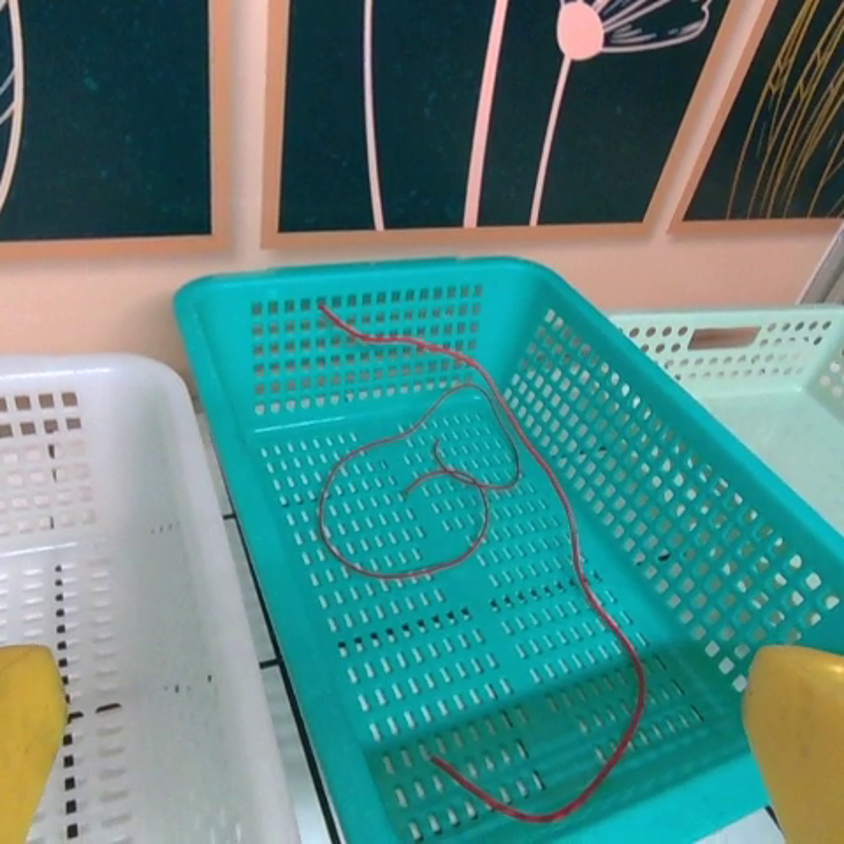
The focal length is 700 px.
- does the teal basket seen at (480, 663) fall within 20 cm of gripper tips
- no
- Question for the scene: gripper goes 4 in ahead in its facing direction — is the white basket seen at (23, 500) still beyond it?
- yes
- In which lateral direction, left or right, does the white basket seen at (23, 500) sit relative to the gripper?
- I'd say left.
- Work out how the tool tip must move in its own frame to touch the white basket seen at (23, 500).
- It's 19.6 cm to the left, 12.3 cm down and 23.6 cm forward.
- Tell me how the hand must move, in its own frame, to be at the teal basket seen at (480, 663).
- Measured from the fingertips in the gripper frame, the teal basket seen at (480, 663) lies 4.3 cm to the right, 19.9 cm down and 20.0 cm forward.
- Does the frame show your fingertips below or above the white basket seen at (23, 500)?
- In the frame, the fingertips are below the white basket seen at (23, 500).
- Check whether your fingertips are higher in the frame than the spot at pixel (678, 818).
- Yes.
